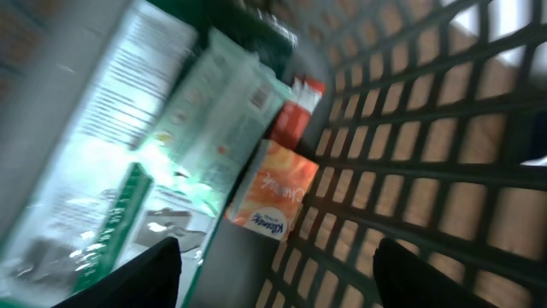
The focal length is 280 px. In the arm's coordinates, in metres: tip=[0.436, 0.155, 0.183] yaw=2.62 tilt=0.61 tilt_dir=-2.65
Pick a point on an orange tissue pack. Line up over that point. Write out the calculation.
Orange tissue pack: pixel (273, 192)
Spot straight below the gripper: (214, 204)
Gap right in the image: about 0.044 m
Gap up in the image: about 0.009 m
Image right, in the arm's axes = (cos(yaw), sin(yaw)) = (cos(2.62), sin(2.62)) = (-0.867, 0.498)
Image up, in the arm's axes = (-sin(yaw), cos(yaw)) = (-0.498, -0.867)
Move = gap right * image right + gap up * image up = 0.044 * (-0.867, 0.498) + 0.009 * (-0.498, -0.867) = (-0.043, 0.014) m
New position = tip + move = (0.436, 0.155) + (-0.043, 0.014) = (0.393, 0.169) m
Distance to move = sqrt((-0.043)^2 + 0.014^2) = 0.045 m
Lined up to begin with (within 0.02 m)? 0.045 >= 0.02, so no
